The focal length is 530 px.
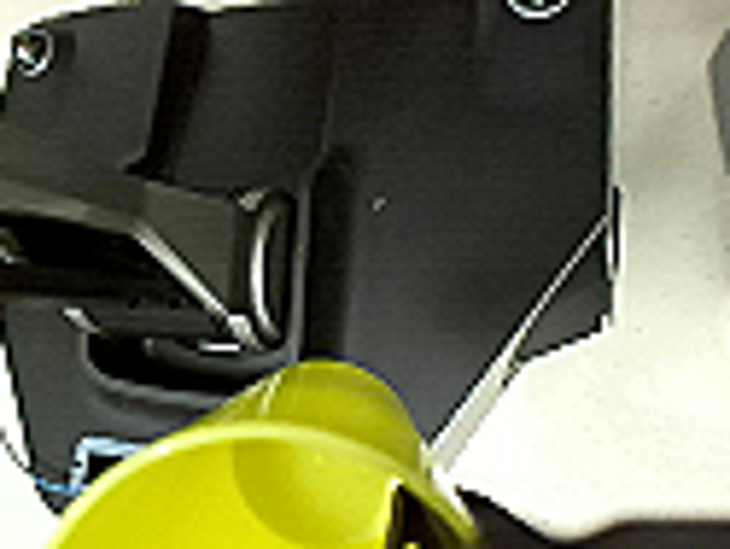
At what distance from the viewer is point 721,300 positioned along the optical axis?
0.633 m

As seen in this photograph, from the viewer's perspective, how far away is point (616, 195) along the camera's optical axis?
0.403m

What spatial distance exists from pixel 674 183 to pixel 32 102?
29.87 inches

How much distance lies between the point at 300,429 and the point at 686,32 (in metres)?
0.763

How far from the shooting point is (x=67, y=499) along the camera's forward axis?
47.8 centimetres

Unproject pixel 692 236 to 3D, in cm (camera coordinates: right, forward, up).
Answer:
(39.5, 64.6, 4.6)

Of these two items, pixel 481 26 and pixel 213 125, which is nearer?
pixel 481 26

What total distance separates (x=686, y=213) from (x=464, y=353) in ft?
1.402

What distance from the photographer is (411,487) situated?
0.373ft

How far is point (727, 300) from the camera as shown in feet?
2.073

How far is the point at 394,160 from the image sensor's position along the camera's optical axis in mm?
439

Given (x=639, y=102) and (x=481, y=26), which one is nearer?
(x=481, y=26)

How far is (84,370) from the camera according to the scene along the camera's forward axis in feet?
1.505

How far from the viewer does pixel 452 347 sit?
15.68 inches

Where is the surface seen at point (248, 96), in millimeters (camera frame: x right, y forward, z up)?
(-121, 543, 184)

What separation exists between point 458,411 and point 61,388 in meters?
0.374

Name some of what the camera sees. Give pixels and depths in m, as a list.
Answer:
- yellow-green bowl (289, 470): 0.166 m

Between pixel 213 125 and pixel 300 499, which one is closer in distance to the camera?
pixel 300 499
